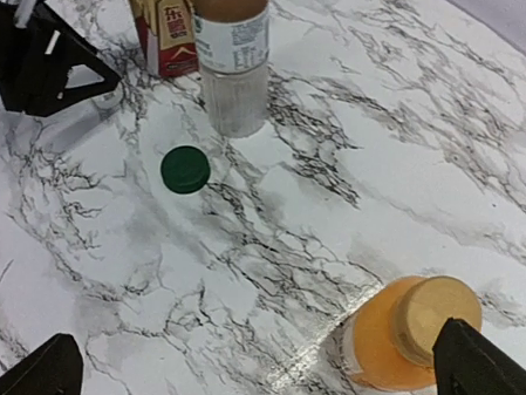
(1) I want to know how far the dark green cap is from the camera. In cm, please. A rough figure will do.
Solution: 32
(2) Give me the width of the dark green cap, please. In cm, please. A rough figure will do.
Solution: 4
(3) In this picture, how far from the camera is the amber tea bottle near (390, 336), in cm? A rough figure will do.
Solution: 16
